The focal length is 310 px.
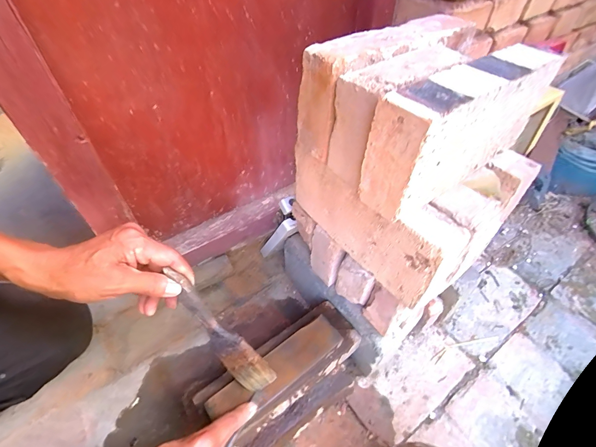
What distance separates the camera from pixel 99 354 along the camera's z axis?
1.835 feet

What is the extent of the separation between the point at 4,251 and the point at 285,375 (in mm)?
339

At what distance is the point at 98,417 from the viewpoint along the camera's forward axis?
49.4 cm

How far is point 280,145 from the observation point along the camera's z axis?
68.9 cm

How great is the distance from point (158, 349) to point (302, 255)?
306 mm

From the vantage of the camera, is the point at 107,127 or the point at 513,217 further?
the point at 513,217

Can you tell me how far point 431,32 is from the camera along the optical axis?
35.8 centimetres

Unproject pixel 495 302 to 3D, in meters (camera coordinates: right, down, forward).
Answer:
(0.396, 0.158, 0.630)

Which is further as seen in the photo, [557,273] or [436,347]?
[557,273]

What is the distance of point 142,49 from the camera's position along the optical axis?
1.417 ft

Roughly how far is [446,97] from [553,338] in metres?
0.58

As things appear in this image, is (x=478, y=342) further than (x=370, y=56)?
Yes

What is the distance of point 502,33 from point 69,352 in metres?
0.92

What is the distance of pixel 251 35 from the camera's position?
19.88 inches

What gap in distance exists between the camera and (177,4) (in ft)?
1.40

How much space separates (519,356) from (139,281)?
0.63 m

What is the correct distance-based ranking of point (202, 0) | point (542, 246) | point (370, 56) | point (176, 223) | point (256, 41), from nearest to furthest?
point (370, 56), point (202, 0), point (256, 41), point (176, 223), point (542, 246)

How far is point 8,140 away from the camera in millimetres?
1012

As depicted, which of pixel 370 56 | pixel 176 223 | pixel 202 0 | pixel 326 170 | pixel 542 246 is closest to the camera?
pixel 370 56

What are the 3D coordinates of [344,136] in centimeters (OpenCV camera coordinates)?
(4.7, -8.8, 31.7)

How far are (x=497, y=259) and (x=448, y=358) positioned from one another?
277 mm

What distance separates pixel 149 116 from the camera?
0.49 meters

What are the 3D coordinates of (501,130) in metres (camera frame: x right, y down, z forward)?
(0.215, -0.099, 0.334)
